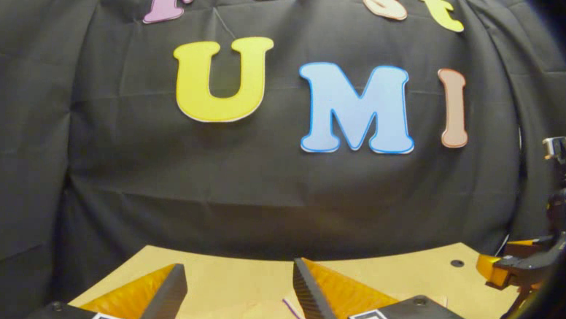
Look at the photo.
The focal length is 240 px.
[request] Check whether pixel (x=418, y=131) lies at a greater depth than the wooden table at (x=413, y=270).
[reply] Yes
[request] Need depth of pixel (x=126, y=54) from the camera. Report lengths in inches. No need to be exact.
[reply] 28 inches
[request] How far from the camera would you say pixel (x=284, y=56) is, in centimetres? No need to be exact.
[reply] 75 centimetres
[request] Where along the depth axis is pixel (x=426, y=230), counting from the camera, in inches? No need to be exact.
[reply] 29 inches
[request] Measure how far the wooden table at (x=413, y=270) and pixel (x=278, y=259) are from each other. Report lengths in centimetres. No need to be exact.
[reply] 47 centimetres
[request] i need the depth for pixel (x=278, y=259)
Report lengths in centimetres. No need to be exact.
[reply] 74 centimetres
